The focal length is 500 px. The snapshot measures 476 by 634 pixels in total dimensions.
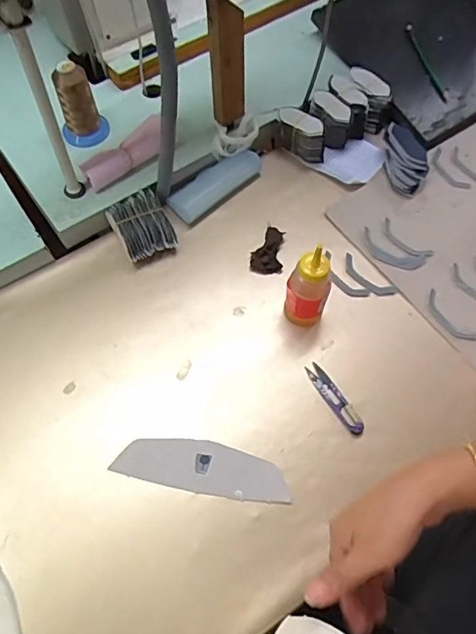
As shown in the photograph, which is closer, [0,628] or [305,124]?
[0,628]

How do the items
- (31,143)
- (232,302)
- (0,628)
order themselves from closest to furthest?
(0,628)
(232,302)
(31,143)

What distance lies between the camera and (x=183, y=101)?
0.820 m

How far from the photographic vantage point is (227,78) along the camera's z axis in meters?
0.673

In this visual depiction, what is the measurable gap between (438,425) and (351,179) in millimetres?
389

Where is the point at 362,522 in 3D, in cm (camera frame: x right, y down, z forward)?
(9.5, 15.6, 37.7)

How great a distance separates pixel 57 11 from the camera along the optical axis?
80.1cm

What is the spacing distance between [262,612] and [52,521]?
244 millimetres

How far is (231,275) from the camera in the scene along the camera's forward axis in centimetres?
68.6

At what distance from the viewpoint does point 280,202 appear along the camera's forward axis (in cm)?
73.9

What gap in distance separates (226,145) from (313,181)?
14.2 cm

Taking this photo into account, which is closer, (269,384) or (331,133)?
(269,384)

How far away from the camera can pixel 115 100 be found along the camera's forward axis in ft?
2.581

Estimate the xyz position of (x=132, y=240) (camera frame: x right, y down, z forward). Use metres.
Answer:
(-0.142, -0.102, 0.664)

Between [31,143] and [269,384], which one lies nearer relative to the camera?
[269,384]

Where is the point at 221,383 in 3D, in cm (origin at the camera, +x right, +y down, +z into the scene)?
(-2.0, 8.2, 61.4)

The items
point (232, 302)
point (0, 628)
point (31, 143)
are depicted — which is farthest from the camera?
point (31, 143)

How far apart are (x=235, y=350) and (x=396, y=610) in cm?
32.5

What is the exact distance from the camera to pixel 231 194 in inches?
29.44

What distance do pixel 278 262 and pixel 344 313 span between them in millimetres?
114

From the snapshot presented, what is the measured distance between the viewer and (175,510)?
550 mm

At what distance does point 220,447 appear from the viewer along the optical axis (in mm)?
575

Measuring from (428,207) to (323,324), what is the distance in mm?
254
